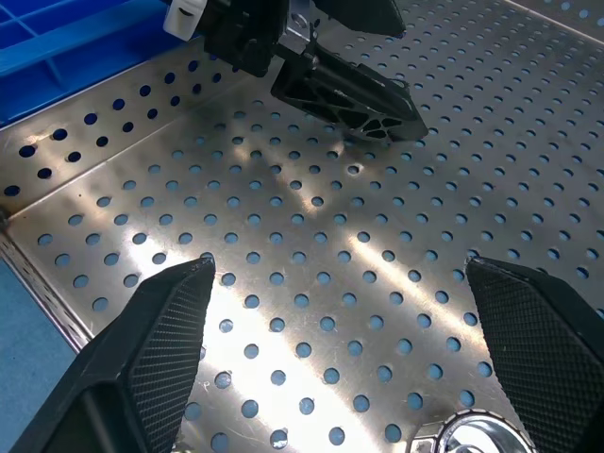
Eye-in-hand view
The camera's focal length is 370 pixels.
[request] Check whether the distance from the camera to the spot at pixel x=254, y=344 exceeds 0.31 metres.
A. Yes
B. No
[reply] B.
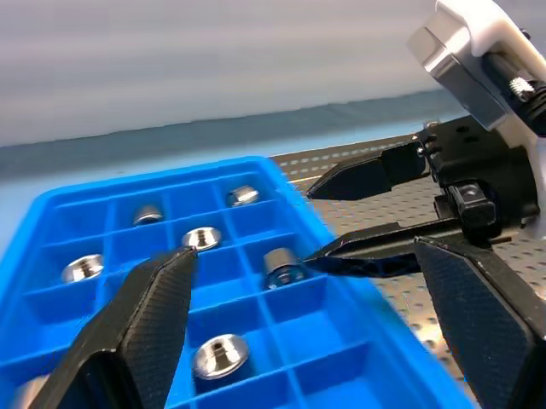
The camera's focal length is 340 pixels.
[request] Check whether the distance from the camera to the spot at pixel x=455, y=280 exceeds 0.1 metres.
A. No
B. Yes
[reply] A.
